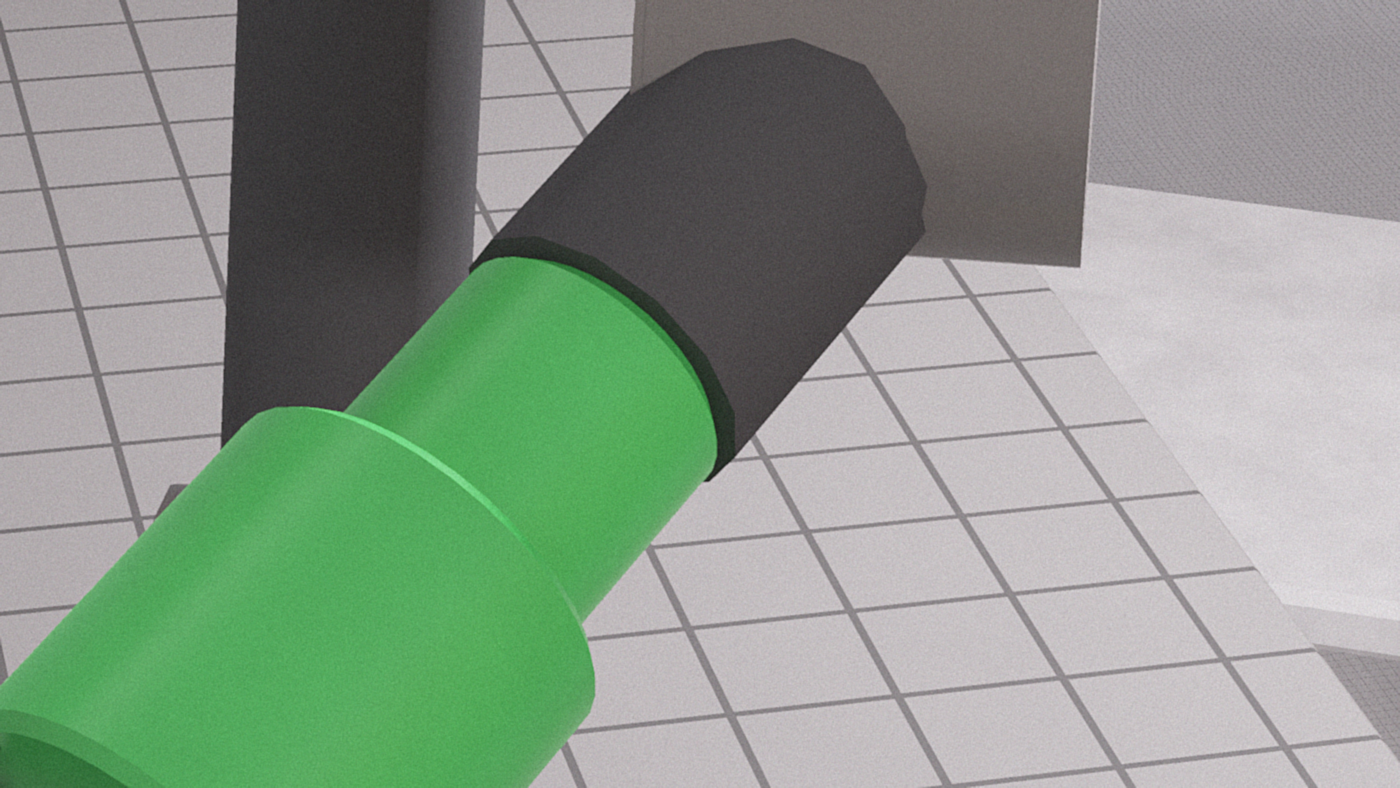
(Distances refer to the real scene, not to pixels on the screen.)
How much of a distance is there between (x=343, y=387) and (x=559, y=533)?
236 millimetres

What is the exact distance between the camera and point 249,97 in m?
0.809

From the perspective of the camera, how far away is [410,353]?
1.941 ft

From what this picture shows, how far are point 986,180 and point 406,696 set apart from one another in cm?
12.5

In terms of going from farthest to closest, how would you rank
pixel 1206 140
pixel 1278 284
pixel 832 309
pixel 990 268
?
pixel 1206 140
pixel 1278 284
pixel 990 268
pixel 832 309

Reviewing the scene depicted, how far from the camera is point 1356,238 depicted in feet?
7.483

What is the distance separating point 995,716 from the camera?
1.113 metres

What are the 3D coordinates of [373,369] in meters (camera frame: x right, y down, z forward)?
(-0.061, -0.005, 0.808)

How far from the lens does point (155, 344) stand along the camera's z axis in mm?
1291

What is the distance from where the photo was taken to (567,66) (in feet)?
4.882

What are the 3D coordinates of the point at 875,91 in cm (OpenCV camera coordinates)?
(2.5, -4.3, 61.5)

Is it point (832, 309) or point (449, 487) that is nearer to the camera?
point (449, 487)

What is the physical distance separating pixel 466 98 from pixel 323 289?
45mm

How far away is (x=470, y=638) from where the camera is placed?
0.557m

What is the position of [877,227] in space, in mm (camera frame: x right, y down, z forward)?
(25, -24, 615)

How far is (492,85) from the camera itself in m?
1.472

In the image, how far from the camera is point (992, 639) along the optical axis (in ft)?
3.766

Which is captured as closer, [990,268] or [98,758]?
[98,758]

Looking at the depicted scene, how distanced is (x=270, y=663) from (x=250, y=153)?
0.278m

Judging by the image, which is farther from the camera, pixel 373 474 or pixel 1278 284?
pixel 1278 284

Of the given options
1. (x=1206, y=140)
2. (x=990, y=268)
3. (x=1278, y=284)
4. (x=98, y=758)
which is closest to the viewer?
(x=98, y=758)

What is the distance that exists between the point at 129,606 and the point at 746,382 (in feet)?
0.314

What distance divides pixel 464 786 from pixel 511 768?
0.010 metres
